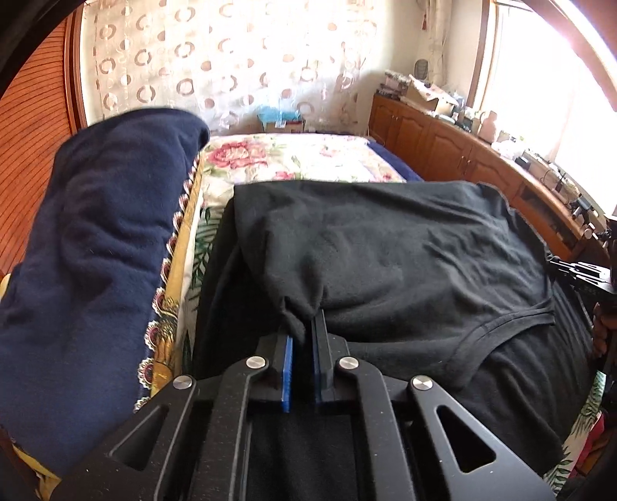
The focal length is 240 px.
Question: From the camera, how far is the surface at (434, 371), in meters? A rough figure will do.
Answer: Estimated at 0.13 meters.

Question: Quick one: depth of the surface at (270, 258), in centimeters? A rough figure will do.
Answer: The surface at (270, 258) sits about 15 centimeters away.

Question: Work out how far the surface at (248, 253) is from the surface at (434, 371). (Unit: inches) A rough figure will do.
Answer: My estimate is 6 inches.

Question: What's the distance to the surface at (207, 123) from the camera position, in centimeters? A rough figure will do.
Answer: The depth is 148 centimeters.

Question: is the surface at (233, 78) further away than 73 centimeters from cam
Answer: yes

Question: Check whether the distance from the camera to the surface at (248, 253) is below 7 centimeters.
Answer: no

